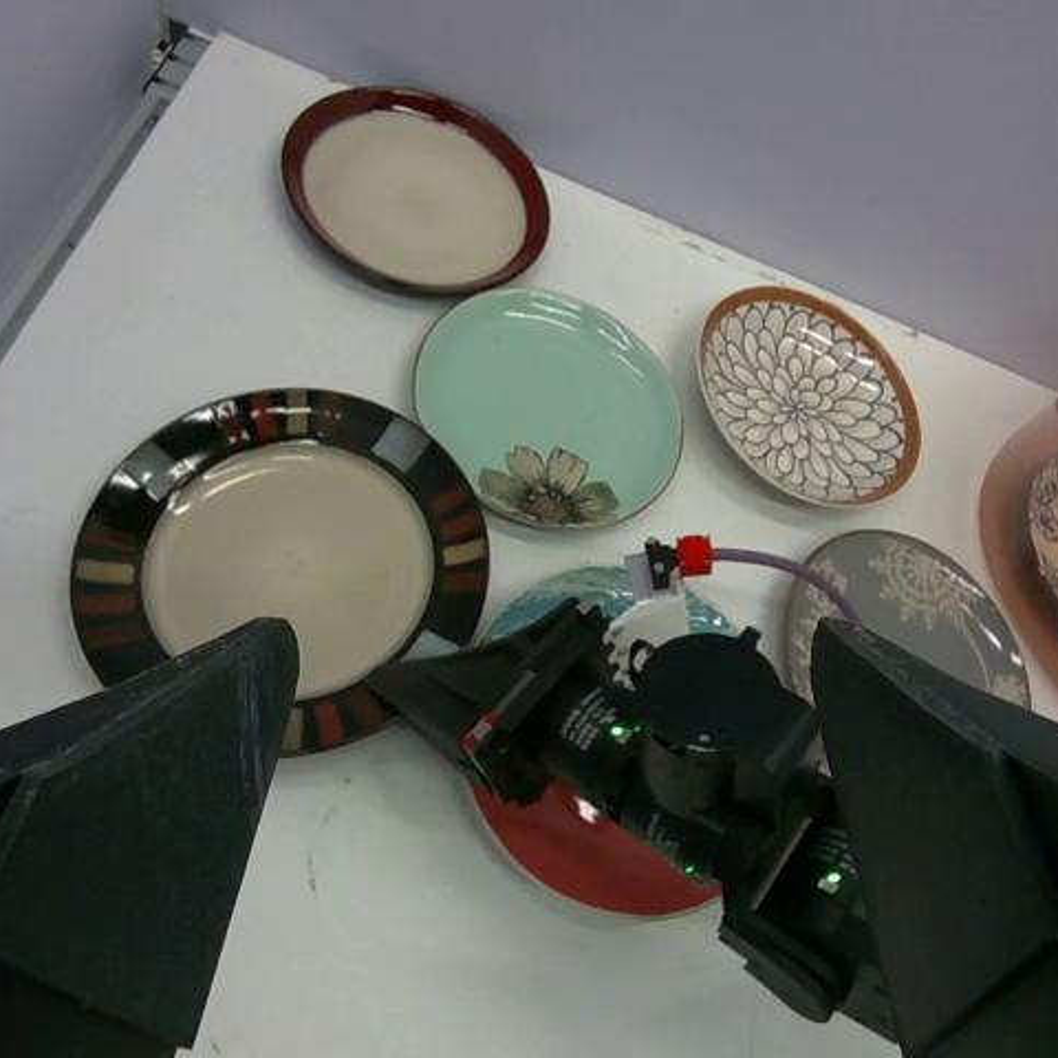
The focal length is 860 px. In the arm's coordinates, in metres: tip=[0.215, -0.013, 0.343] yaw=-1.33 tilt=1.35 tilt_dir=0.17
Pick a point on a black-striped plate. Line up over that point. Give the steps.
Black-striped plate: at (186, 457)
Going straight down, the gripper lands at: (354, 853)
Error right in the picture ≈ -0.121 m
Error up in the picture ≈ 0.212 m
Picture right, in the arm's axes = (cos(yaw), sin(yaw)) = (cos(-1.33), sin(-1.33)) = (0.238, -0.971)
Picture up, in the arm's axes = (-sin(yaw), cos(yaw)) = (0.971, 0.238)
Move = error right × picture right + error up × picture up = -0.121 × (0.238, -0.971) + 0.212 × (0.971, 0.238) = (0.177, 0.168) m
Target = tip + move = (0.215, -0.013) + (0.177, 0.168) = (0.392, 0.155) m
Distance to move = √(0.177² + 0.168²) = 0.244 m
Already lined up (within 0.02 m)? 0.244 ≥ 0.02, so no
